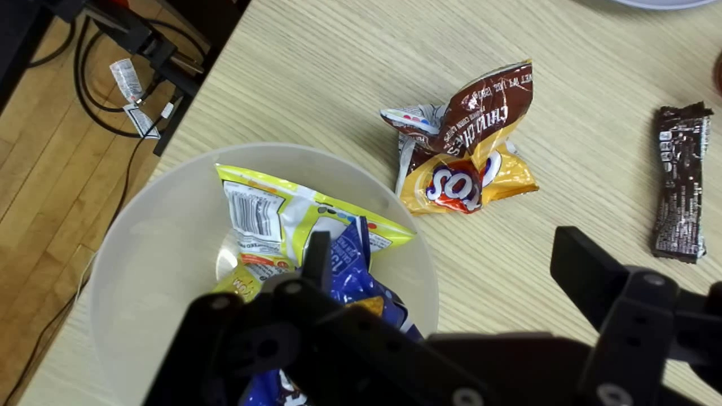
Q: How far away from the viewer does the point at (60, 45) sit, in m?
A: About 1.005m
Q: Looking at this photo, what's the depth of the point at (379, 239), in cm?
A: About 25.5cm
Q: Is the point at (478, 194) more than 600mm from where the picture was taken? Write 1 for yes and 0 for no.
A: 0
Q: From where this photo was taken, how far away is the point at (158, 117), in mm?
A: About 1025mm
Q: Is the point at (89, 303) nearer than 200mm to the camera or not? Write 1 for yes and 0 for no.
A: 0
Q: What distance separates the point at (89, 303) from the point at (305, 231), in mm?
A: About 131mm
